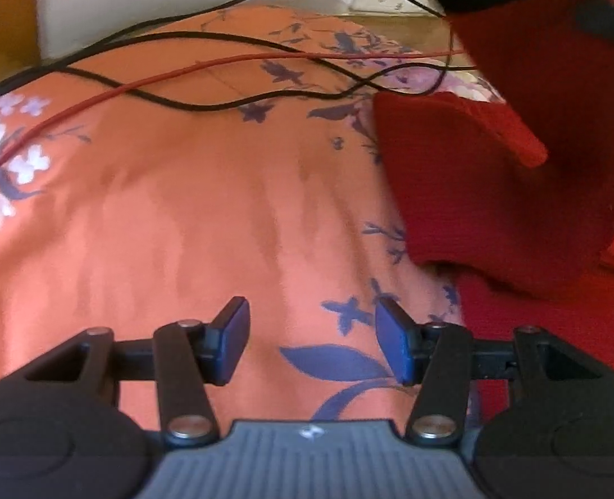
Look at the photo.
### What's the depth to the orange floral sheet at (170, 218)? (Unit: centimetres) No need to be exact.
About 21 cm from the camera.

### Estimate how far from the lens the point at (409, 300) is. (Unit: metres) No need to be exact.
That's 0.23 m.

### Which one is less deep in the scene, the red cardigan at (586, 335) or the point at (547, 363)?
The nearer one is the point at (547, 363).

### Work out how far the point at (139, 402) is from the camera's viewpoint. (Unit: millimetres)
The depth is 157 mm.

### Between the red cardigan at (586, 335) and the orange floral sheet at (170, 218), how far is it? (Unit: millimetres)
Best guess: 283 mm.

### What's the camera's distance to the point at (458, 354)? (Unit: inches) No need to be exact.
That's 3 in.

